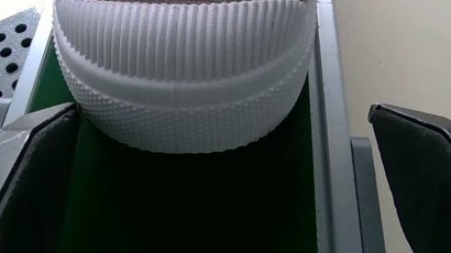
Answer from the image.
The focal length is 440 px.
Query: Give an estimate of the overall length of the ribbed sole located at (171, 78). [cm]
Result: About 5 cm.
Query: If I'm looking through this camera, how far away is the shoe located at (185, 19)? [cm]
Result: About 8 cm from the camera.
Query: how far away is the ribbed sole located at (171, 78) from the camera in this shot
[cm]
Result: That's 8 cm.
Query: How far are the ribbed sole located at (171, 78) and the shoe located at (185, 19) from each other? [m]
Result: 0.01 m or so.
